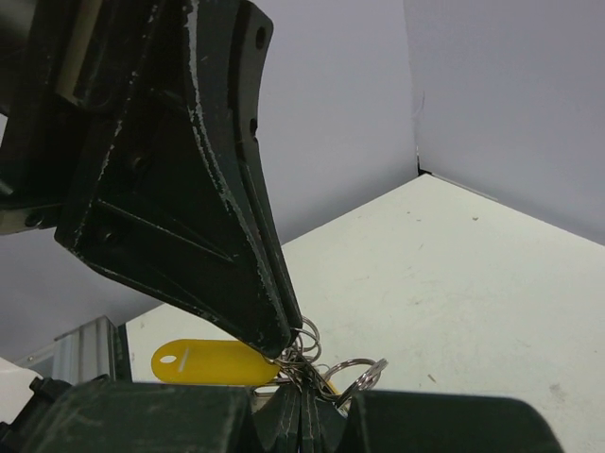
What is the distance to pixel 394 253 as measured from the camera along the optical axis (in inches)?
24.37

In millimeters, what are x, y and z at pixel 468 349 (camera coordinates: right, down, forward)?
(202, 151, 446)

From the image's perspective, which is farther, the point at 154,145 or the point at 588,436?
the point at 588,436

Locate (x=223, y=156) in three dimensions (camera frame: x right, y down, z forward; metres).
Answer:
(-0.022, -0.020, 0.106)

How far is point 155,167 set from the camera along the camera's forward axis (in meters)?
0.113

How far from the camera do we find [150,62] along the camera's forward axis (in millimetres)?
98

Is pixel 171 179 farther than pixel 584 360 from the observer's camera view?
No

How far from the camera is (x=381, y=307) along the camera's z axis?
0.533 m

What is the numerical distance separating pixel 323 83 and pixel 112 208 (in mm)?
631

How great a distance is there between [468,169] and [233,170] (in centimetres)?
74.5

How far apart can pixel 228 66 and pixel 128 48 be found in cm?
2.7

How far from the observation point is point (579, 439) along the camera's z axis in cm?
34.6

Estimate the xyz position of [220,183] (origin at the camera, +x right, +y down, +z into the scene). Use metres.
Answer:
(-0.023, -0.012, 0.107)

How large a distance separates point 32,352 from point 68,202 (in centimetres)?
72.2

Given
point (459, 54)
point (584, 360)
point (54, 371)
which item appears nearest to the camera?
point (584, 360)

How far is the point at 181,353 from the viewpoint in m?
0.141

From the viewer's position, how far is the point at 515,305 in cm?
48.0

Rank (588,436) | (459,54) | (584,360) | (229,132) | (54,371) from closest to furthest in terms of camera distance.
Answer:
(229,132)
(588,436)
(584,360)
(54,371)
(459,54)

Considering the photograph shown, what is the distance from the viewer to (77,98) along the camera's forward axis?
9.7 centimetres

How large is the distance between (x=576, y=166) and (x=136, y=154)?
64.7 cm

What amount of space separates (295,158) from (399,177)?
280mm

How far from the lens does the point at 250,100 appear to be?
122 mm

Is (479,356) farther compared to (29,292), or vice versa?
(29,292)
